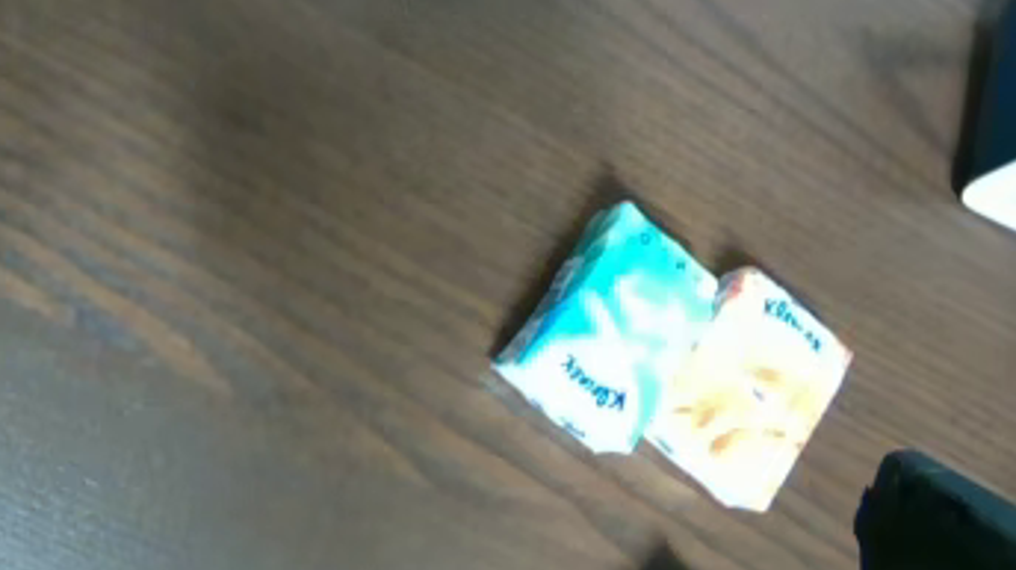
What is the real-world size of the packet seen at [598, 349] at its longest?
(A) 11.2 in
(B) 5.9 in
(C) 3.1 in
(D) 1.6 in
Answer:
C
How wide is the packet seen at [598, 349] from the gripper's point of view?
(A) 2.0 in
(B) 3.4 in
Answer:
A
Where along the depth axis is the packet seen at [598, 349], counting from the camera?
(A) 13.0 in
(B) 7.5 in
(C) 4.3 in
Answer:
A
